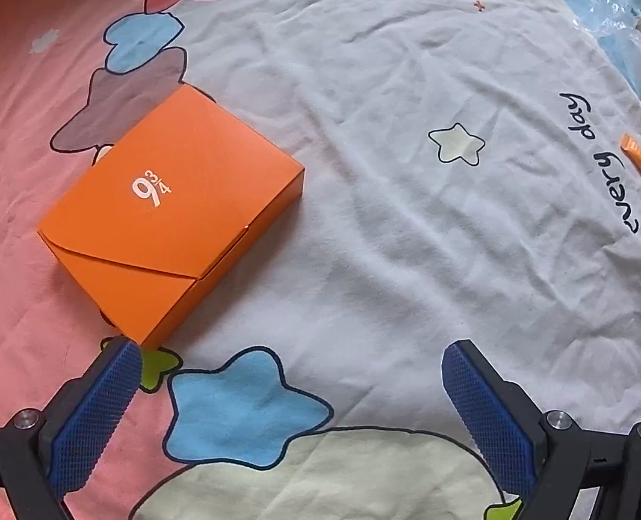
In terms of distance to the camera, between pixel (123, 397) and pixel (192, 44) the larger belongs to pixel (192, 44).
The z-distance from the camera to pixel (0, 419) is 124 millimeters.
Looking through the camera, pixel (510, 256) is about 172 millimeters away.
